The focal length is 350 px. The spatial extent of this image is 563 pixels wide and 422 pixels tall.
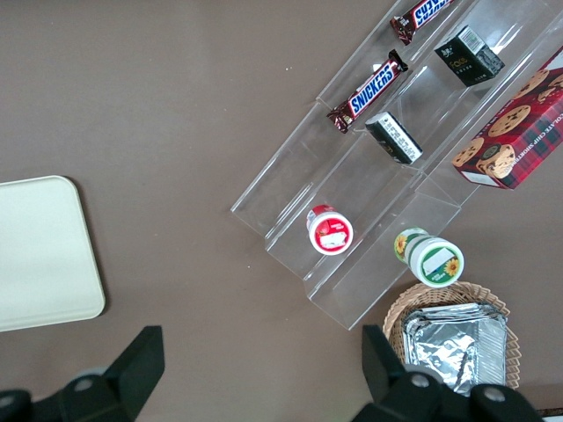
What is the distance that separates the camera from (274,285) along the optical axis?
0.623 metres

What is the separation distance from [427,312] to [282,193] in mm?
317

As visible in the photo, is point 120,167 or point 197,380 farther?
point 197,380

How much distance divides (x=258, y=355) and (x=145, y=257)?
272 mm

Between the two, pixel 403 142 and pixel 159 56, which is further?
pixel 159 56

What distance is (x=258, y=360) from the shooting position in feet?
2.127

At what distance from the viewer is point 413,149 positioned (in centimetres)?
42.6

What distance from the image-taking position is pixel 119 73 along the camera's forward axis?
21.74 inches

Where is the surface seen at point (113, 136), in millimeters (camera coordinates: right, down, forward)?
(-281, -117, 570)

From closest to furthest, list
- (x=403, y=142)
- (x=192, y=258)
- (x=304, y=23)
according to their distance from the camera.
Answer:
(x=403, y=142) → (x=304, y=23) → (x=192, y=258)

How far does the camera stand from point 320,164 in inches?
23.10

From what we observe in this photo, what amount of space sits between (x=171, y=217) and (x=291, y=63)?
0.323m

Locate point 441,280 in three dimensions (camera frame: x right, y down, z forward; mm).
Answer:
(168, 79, 382)

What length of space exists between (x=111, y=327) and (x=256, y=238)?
1.011 ft

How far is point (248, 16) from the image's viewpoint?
0.542m

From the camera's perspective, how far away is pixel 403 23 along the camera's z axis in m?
0.508

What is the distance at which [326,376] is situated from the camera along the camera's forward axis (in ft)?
2.160

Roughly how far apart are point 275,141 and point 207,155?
0.381 feet

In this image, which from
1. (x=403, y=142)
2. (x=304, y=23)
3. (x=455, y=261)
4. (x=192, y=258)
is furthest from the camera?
(x=192, y=258)

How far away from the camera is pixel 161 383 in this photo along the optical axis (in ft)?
2.218

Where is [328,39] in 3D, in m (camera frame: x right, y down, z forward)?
(0.066, -0.268, 0.554)

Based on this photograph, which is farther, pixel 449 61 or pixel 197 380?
pixel 197 380

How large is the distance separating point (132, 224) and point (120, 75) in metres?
0.242
